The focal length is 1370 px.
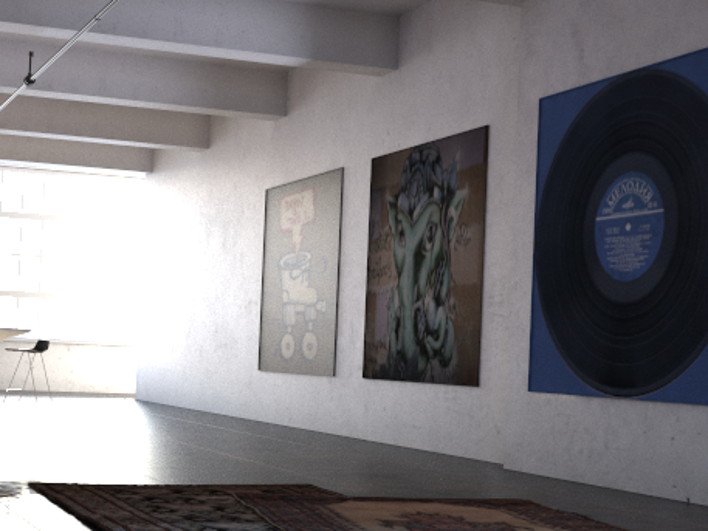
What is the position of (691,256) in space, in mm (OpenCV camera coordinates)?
(2005, -51, 8317)

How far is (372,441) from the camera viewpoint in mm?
12713

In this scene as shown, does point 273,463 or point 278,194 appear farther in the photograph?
point 278,194

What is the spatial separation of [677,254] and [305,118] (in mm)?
7164

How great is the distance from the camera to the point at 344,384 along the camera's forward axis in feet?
44.4

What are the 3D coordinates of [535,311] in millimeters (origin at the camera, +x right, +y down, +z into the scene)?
(1291, 336, 9903)

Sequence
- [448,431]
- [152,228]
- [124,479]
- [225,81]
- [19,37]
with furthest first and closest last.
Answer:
[152,228]
[225,81]
[19,37]
[448,431]
[124,479]

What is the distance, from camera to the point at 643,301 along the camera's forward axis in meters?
8.73

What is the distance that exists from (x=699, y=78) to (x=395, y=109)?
189 inches

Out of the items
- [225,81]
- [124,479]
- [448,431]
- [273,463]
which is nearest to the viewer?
[124,479]

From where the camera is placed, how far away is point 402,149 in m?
12.7

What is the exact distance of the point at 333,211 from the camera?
14.1 metres

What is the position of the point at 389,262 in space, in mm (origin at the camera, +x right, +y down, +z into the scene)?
(324, -26, 12762)

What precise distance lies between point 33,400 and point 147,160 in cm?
420

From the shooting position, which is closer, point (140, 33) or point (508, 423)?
point (508, 423)

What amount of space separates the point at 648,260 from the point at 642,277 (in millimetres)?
122

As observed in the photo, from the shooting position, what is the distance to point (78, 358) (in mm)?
23145

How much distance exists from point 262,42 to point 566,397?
15.4ft

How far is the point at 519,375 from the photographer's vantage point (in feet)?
33.0

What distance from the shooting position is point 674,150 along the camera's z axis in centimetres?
855

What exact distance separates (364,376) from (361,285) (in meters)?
0.90

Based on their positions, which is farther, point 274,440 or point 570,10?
point 274,440

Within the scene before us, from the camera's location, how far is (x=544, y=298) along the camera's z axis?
32.2 ft
